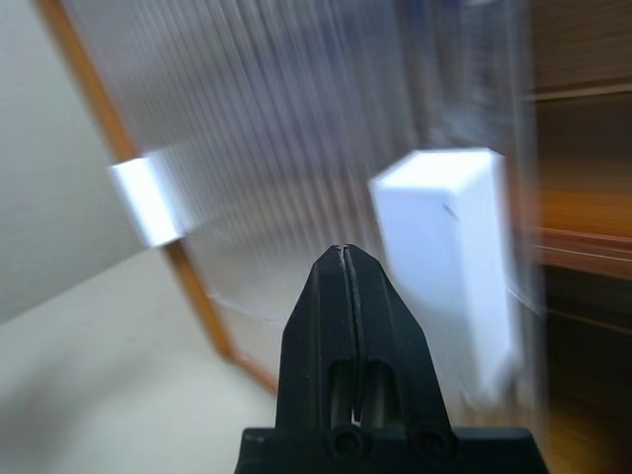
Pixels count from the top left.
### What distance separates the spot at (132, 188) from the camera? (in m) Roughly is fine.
0.23 meters

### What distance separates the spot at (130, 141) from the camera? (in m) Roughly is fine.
0.23 meters

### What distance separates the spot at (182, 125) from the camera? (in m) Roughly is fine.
0.18 meters

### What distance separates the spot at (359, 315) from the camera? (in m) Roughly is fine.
0.08 meters

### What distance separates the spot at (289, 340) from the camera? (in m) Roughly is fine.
0.07 meters

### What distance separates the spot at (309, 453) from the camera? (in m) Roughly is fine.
0.06 meters

